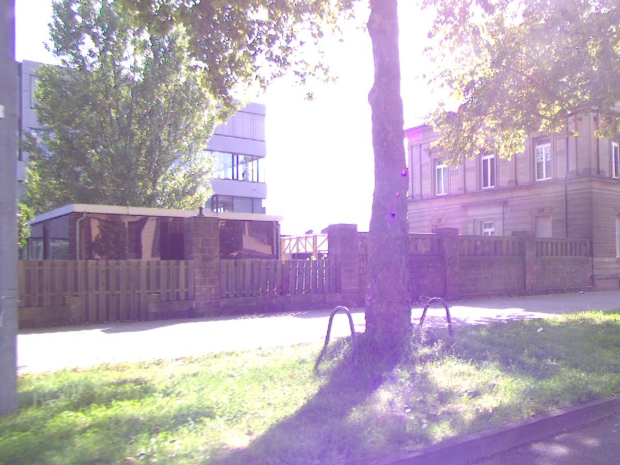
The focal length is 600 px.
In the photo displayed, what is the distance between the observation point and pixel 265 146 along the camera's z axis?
56.6 metres

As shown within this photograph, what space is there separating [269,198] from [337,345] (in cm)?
4538

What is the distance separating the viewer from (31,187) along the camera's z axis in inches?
1120

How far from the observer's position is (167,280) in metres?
15.6

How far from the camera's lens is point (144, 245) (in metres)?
16.6

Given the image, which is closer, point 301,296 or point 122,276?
point 122,276

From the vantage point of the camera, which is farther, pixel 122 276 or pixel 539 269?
pixel 539 269

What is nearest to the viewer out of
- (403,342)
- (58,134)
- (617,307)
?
(403,342)

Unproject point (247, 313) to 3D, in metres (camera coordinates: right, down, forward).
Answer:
(-1.65, 2.10, 16.41)

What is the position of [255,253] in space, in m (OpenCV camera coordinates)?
(-1.60, 0.61, 18.34)

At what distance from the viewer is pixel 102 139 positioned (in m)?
27.4

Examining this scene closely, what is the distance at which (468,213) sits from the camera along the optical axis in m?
33.2

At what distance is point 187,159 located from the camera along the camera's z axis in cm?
2774

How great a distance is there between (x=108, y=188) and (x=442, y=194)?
18.5m

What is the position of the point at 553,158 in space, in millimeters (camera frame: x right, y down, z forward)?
(12108, -3544, 28730)

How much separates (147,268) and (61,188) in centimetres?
1330

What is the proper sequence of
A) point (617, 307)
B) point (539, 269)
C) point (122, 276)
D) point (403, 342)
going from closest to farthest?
point (403, 342), point (122, 276), point (617, 307), point (539, 269)

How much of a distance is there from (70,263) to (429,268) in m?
11.5

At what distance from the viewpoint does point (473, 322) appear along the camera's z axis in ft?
43.1

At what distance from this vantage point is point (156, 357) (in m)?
9.06

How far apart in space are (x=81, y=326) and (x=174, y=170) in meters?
15.3

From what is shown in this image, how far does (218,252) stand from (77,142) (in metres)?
11.4

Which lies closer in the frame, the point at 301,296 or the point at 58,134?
the point at 301,296
